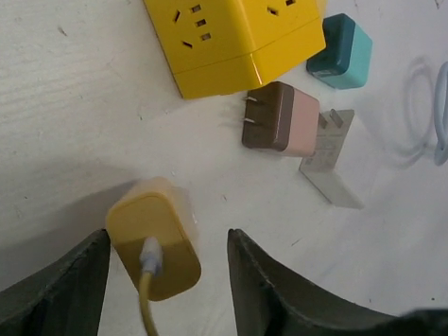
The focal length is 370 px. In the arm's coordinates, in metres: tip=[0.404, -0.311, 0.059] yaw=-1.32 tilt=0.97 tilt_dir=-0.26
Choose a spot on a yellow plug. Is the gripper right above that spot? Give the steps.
Yellow plug: at (154, 238)
Going straight down, the gripper lands at: (170, 234)
Error right in the picture ≈ -0.012 m
Error up in the picture ≈ 0.001 m
Picture right, in the arm's axes = (cos(yaw), sin(yaw)) = (cos(-1.32), sin(-1.32)) = (0.248, -0.969)
Picture up, in the arm's axes = (-sin(yaw), cos(yaw)) = (0.969, 0.248)
Move = error right × picture right + error up × picture up = -0.012 × (0.248, -0.969) + 0.001 × (0.969, 0.248) = (-0.002, 0.012) m
Target = tip + move = (0.404, -0.311) + (-0.002, 0.012) = (0.402, -0.299) m
Distance to move = √((-0.002)² + 0.012²) = 0.012 m
Lined up (within 0.02 m)? 0.012 < 0.02, so yes
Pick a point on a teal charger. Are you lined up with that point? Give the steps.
Teal charger: at (338, 50)
Going straight down, the gripper lands at: (170, 234)
Error right in the picture ≈ 0.153 m
Error up in the picture ≈ 0.106 m
Picture right, in the arm's axes = (cos(yaw), sin(yaw)) = (cos(-1.32), sin(-1.32)) = (0.248, -0.969)
Picture up, in the arm's axes = (-sin(yaw), cos(yaw)) = (0.969, 0.248)
Move = error right × picture right + error up × picture up = 0.153 × (0.248, -0.969) + 0.106 × (0.969, 0.248) = (0.141, -0.122) m
Target = tip + move = (0.404, -0.311) + (0.141, -0.122) = (0.545, -0.433) m
Distance to move = √(0.141² + (-0.122)²) = 0.186 m
Lined up (within 0.02 m)? 0.186 ≥ 0.02, so no
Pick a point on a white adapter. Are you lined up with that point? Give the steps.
White adapter: at (331, 170)
Going straight down, the gripper lands at: (170, 234)
Error right in the picture ≈ 0.147 m
Error up in the picture ≈ 0.023 m
Picture right, in the arm's axes = (cos(yaw), sin(yaw)) = (cos(-1.32), sin(-1.32)) = (0.248, -0.969)
Picture up, in the arm's axes = (-sin(yaw), cos(yaw)) = (0.969, 0.248)
Move = error right × picture right + error up × picture up = 0.147 × (0.248, -0.969) + 0.023 × (0.969, 0.248) = (0.059, -0.137) m
Target = tip + move = (0.404, -0.311) + (0.059, -0.137) = (0.463, -0.448) m
Distance to move = √(0.059² + (-0.137)²) = 0.149 m
Lined up (within 0.02 m)? 0.149 ≥ 0.02, so no
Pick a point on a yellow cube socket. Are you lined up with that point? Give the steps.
Yellow cube socket: at (236, 14)
Going straight down, the gripper lands at: (170, 234)
Error right in the picture ≈ 0.024 m
Error up in the picture ≈ 0.090 m
Picture right, in the arm's axes = (cos(yaw), sin(yaw)) = (cos(-1.32), sin(-1.32)) = (0.248, -0.969)
Picture up, in the arm's axes = (-sin(yaw), cos(yaw)) = (0.969, 0.248)
Move = error right × picture right + error up × picture up = 0.024 × (0.248, -0.969) + 0.090 × (0.969, 0.248) = (0.093, -0.001) m
Target = tip + move = (0.404, -0.311) + (0.093, -0.001) = (0.497, -0.312) m
Distance to move = √(0.093² + (-0.001)²) = 0.093 m
Lined up (within 0.02 m)? 0.093 ≥ 0.02, so no
